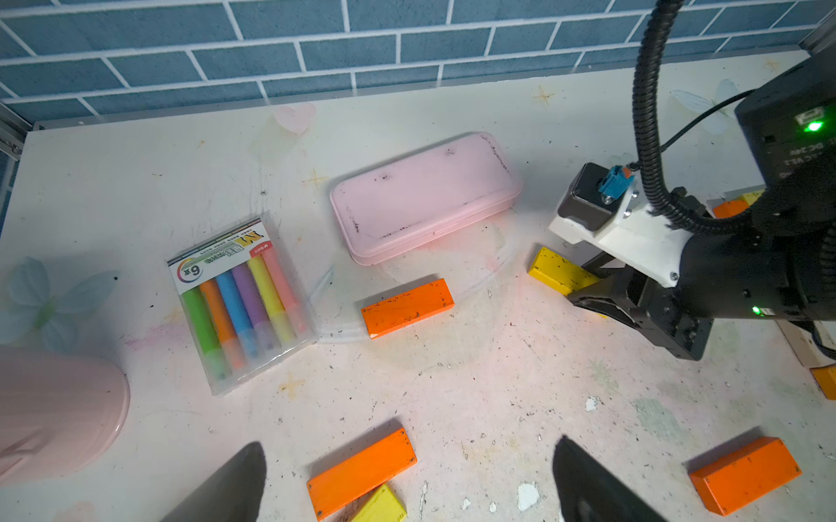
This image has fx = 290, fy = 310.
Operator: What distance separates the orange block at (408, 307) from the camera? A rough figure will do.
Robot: I'd estimate 286 mm.
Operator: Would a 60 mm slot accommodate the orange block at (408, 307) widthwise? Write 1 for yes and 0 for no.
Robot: 1
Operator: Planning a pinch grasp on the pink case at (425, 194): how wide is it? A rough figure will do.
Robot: About 95 mm.
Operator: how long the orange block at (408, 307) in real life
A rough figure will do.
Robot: My estimate is 89 mm.
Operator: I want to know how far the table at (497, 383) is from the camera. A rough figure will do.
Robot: Maybe 281 mm.
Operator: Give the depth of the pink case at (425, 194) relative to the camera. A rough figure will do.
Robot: Roughly 309 mm.
